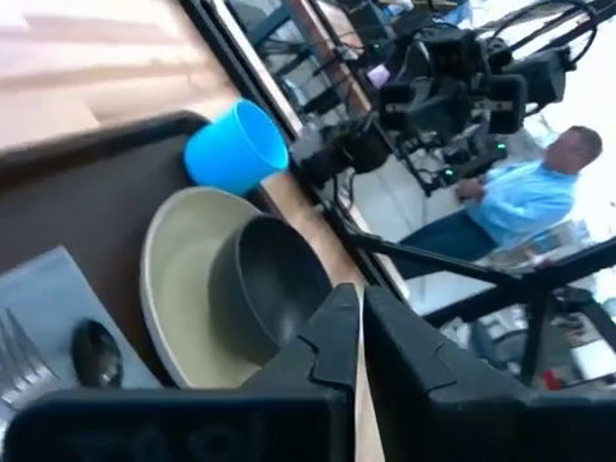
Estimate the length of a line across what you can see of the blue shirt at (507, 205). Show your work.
Actual span ≈ 49.5 cm
Edges: (476, 223), (563, 174)
Apparent span = √((563 - 476)² + (223 - 174)²) = 100 px
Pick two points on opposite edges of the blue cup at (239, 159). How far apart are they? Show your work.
Actual span ≈ 8.3 cm
Edges: (211, 123), (258, 183)
Apparent span = √((258 - 211)² + (183 - 123)²) = 76 px
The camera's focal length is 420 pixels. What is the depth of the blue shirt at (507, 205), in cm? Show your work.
Distance from the camera = focal length × actual span / apparent span = 420 × 49.5 / 100 = 207.9 cm
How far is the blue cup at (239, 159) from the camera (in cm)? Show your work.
Distance from the camera = focal length × actual span / apparent span = 420 × 8.3 / 76 = 45.9 cm
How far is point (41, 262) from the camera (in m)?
0.288
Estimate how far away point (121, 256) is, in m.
0.346
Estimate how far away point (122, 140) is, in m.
0.411
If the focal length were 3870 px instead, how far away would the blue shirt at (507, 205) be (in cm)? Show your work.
Distance from the camera = focal length × actual span / apparent span = 3870 × 49.5 / 100 = 1915.7 cm
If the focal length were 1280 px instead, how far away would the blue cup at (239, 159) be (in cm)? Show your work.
Distance from the camera = focal length × actual span / apparent span = 1280 × 8.3 / 76 = 139.8 cm
